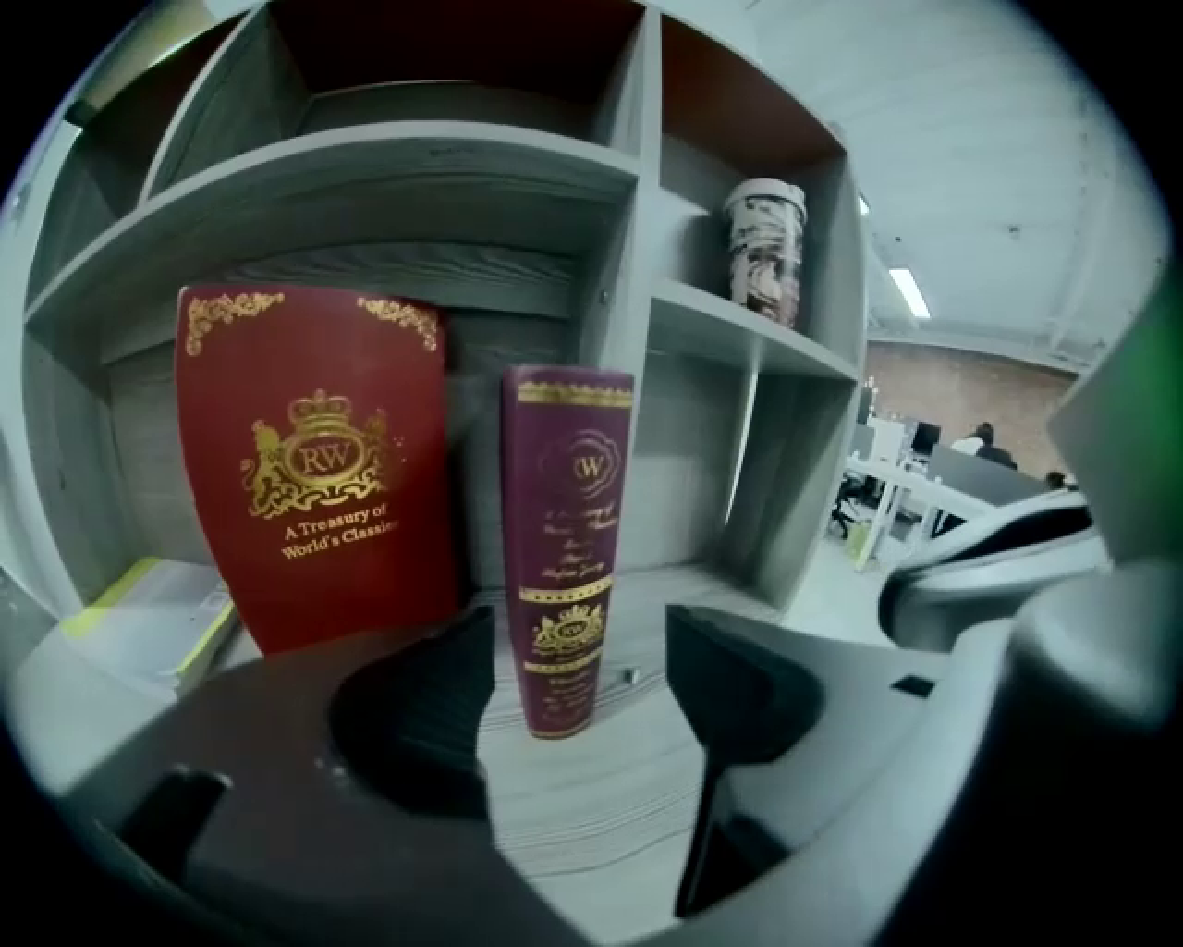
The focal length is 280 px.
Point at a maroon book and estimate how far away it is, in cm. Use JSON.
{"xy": [564, 528], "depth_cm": 9.9}
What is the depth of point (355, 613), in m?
0.16
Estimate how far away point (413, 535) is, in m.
0.19
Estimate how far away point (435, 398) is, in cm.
17.7
